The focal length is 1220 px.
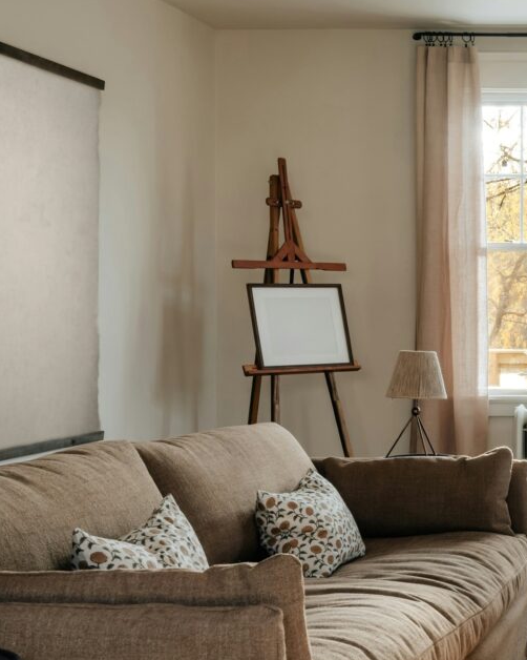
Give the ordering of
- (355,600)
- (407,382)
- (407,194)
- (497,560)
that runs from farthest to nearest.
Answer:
(407,194) → (407,382) → (497,560) → (355,600)

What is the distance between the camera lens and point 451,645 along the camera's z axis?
3000mm

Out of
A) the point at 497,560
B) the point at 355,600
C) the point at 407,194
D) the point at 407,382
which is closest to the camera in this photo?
the point at 355,600

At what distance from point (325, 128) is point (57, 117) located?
1998 mm

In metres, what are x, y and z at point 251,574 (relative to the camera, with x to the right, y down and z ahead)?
(-0.02, 0.41, 2.04)

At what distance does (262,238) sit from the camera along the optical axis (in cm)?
673

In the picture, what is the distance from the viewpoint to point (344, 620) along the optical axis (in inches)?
112

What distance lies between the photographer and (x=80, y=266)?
17.3 ft

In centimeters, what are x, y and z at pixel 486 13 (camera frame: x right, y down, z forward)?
(115, -163, 626)

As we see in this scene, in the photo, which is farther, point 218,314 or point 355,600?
point 218,314

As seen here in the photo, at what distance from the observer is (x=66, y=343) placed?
517 cm

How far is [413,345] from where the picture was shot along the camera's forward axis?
21.7 feet

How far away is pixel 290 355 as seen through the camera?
6051 mm

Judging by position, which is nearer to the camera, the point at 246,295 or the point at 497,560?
the point at 497,560

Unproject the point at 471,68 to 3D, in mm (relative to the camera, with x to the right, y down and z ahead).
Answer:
(1113, -1393, 6497)

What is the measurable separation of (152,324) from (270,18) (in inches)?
68.6

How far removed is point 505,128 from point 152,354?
92.8 inches

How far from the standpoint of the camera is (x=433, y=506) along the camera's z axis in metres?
4.14

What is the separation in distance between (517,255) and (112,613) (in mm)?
5037

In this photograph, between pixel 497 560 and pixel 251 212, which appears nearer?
pixel 497 560

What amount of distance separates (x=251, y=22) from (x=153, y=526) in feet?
13.5

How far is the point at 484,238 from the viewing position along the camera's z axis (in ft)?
21.4

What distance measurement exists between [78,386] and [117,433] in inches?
18.7
